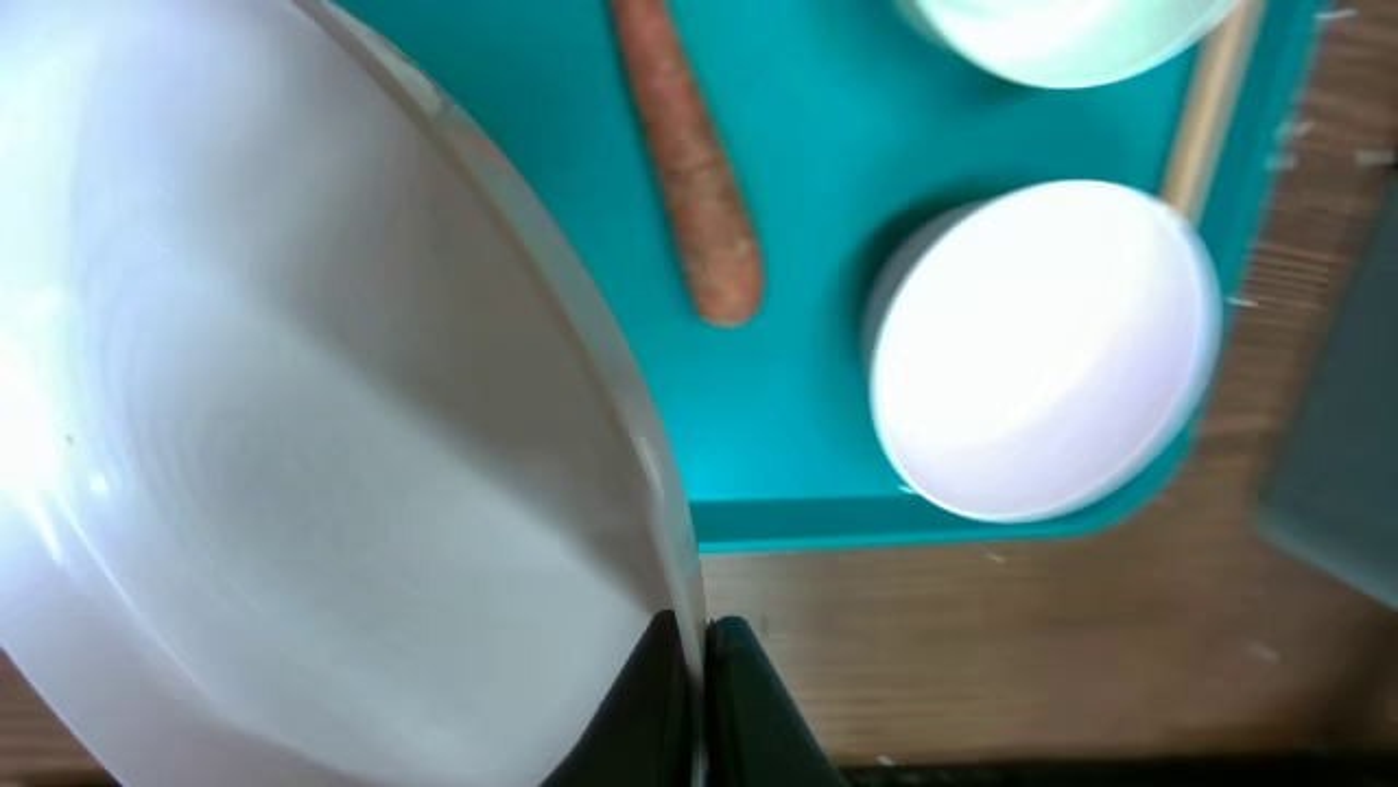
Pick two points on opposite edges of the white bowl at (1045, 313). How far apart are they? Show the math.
Actual span ≈ 11.3 cm
Opposite edges: (995, 199), (1095, 499)
Span in the image = √((1095 − 995)² + (499 − 199)²) = 316 px
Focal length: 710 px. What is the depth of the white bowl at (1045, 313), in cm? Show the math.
Distance from the camera = focal length × actual span ÷ span in the image = 710 × 11.3 ÷ 316 = 25.4 cm
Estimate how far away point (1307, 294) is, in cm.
29.7
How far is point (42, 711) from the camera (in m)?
0.29
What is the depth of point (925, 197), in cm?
25.8
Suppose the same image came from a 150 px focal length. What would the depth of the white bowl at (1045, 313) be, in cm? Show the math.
Distance from the camera = focal length × actual span ÷ span in the image = 150 × 11.3 ÷ 316 = 5.4 cm
